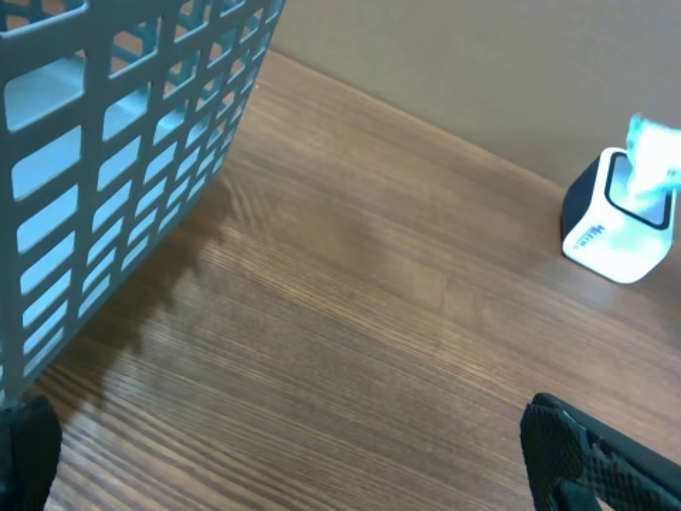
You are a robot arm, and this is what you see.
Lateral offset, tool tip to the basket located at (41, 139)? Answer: 6.4 centimeters left
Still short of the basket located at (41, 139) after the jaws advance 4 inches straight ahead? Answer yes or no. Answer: No
